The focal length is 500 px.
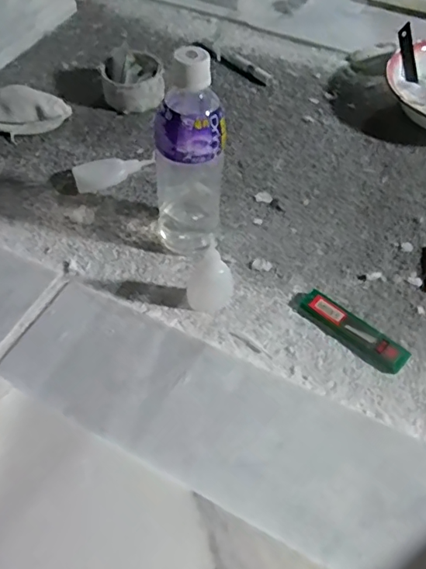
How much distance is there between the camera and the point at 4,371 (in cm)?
45.1

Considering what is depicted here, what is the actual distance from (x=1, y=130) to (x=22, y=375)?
1.154 ft

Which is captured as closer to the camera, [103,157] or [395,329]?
[395,329]

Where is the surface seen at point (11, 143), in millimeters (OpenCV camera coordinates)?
(-257, -178, 641)

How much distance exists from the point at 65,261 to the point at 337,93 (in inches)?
18.09

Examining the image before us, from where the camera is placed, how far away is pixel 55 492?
383mm

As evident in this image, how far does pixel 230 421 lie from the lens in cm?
42.5

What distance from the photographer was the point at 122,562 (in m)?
0.360

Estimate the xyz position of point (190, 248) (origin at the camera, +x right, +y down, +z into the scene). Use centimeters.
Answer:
(-2.4, -3.8, 54.3)

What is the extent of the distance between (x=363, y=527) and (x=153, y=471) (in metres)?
0.169

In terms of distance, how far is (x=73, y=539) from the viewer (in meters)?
0.367

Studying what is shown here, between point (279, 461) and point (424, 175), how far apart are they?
1.361 ft

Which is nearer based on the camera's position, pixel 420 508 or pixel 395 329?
pixel 420 508

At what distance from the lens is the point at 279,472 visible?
15.90 inches

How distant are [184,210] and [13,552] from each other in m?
0.342

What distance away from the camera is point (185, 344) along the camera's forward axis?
1.562 ft

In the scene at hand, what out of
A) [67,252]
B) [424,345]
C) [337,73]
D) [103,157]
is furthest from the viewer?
[337,73]

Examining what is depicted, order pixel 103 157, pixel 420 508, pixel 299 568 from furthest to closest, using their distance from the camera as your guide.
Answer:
pixel 103 157
pixel 420 508
pixel 299 568

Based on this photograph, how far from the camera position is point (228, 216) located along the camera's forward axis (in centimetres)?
58.1

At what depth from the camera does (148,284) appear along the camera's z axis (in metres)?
0.521

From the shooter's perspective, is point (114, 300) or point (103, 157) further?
point (103, 157)

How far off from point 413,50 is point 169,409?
59.2cm

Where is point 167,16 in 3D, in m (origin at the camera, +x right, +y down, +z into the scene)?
(-0.074, -0.441, 0.834)
